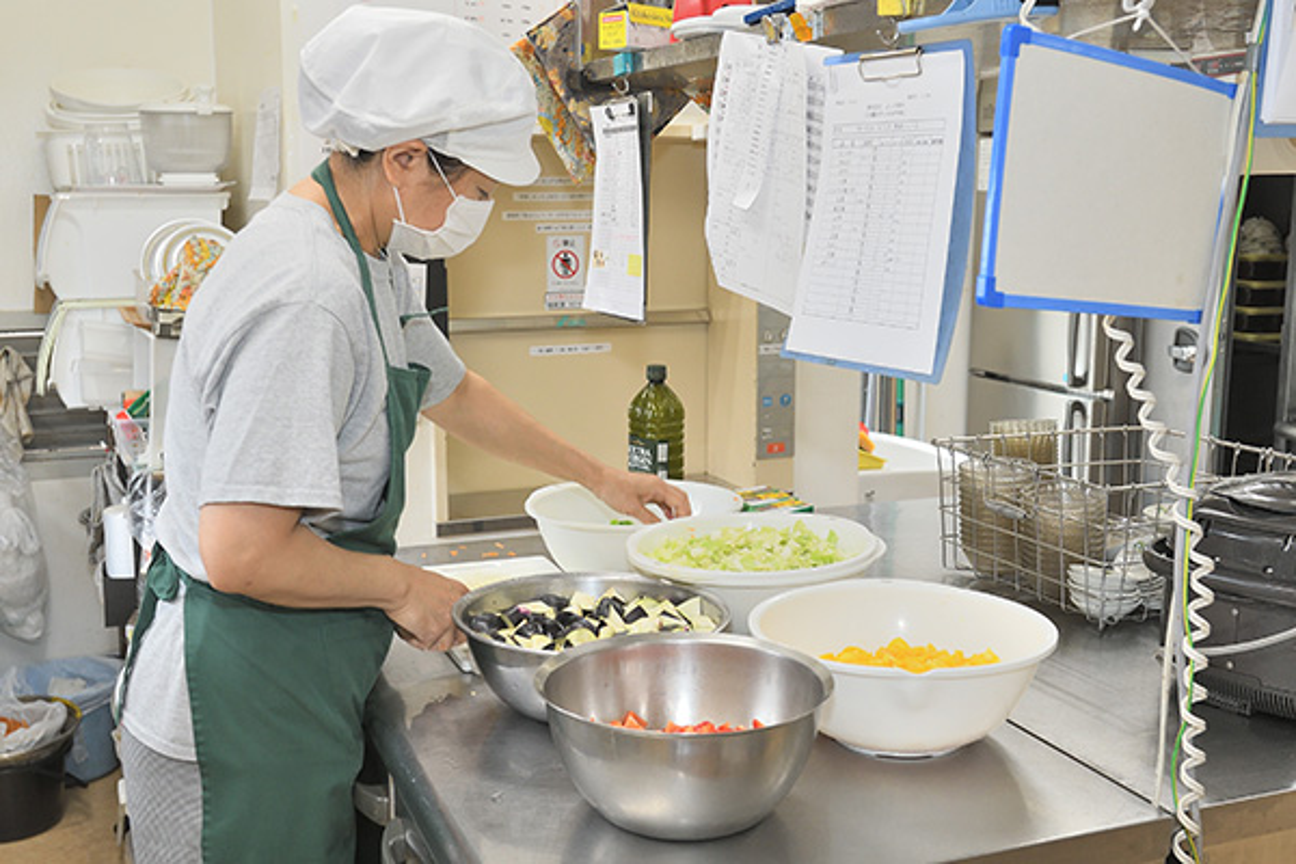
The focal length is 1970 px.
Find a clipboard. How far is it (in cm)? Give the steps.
Position in the image: (938, 225)
Edge pixels: (899, 376), (942, 44)
Apparent span = sqrt((942 - 899)**2 + (376 - 44)**2) = 335 px
Real span ~ 33.2 cm
Depth = focal length * real span / apparent span = 1970 * 33.2 / 335 = 195.2 cm
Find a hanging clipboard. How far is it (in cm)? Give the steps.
Position in the image: (888, 214)
Edge pixels: (867, 370), (914, 50)
Apparent span = sqrt((914 - 867)**2 + (370 - 50)**2) = 323 px
Real span ~ 32.8 cm
Depth = focal length * real span / apparent span = 1970 * 32.8 / 323 = 200.0 cm
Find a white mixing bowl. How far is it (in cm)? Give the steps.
Position in the image: (901, 692)
Edge pixels: (752, 633), (1033, 677)
Apparent span = sqrt((1033 - 752)**2 + (677 - 633)**2) = 284 px
Real span ~ 27.6 cm
Depth = focal length * real span / apparent span = 1970 * 27.6 / 284 = 191.5 cm
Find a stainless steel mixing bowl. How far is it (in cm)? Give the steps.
Position in the image: (675, 759)
Edge pixels: (549, 726), (817, 729)
Apparent span = sqrt((817 - 549)**2 + (729 - 726)**2) = 268 px
Real span ~ 22.9 cm
Depth = focal length * real span / apparent span = 1970 * 22.9 / 268 = 168.3 cm
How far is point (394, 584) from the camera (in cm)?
192.1
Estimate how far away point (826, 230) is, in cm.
207.3
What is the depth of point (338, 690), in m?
1.959
